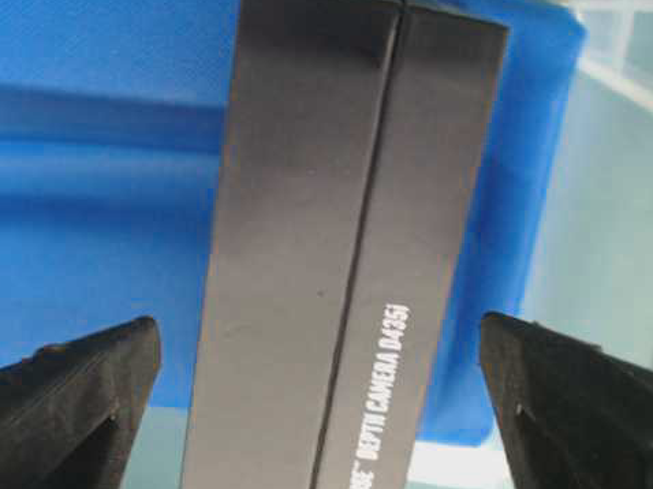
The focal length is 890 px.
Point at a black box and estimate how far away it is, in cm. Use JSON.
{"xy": [314, 48], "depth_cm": 17.2}
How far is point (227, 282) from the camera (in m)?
0.19
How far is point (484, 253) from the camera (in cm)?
27.1
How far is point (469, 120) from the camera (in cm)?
17.5
